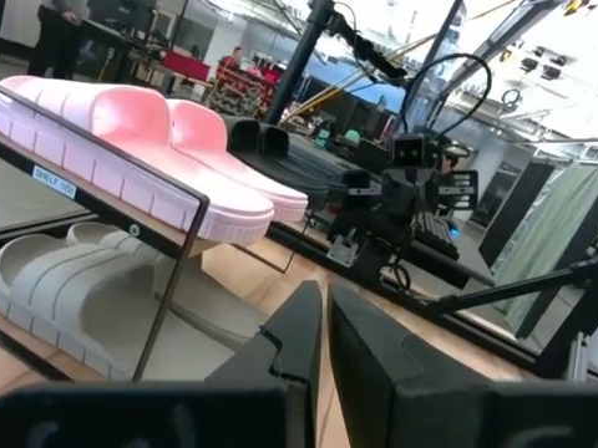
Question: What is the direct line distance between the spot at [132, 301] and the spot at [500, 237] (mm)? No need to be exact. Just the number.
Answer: 4305

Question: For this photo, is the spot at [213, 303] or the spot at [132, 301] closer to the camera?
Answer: spot at [132, 301]

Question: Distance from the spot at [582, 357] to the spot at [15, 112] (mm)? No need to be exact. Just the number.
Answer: 935

